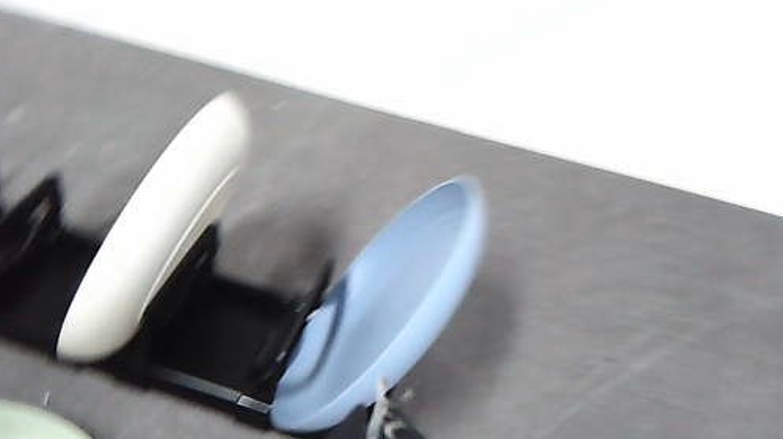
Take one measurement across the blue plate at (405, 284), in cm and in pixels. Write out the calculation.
Real span ~ 18.2 cm
Edge pixels: (289, 430), (480, 193)
Apparent span = sqrt((480 - 289)**2 + (430 - 193)**2) = 304 px
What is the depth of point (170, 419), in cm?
48.2
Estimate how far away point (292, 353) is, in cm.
52.1
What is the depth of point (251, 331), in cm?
54.1
